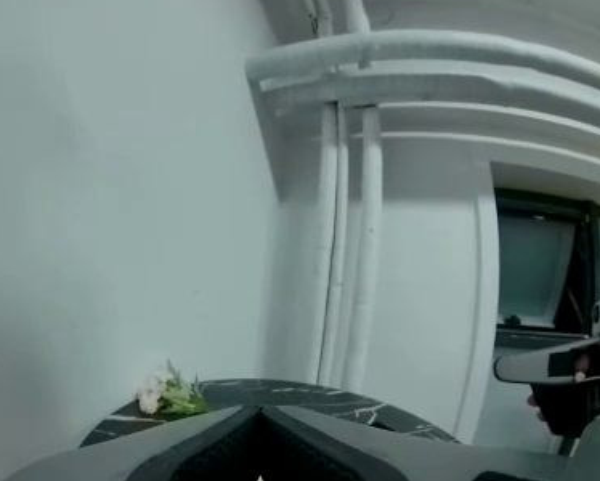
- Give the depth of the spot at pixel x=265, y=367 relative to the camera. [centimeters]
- 111.5 centimeters
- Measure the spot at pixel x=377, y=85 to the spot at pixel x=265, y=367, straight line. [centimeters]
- 143.1 centimeters
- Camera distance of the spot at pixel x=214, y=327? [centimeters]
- 74.8 centimeters
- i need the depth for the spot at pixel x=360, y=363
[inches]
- 34.9 inches
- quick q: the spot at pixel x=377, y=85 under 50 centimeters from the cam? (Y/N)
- N
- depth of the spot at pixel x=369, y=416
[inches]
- 21.1 inches
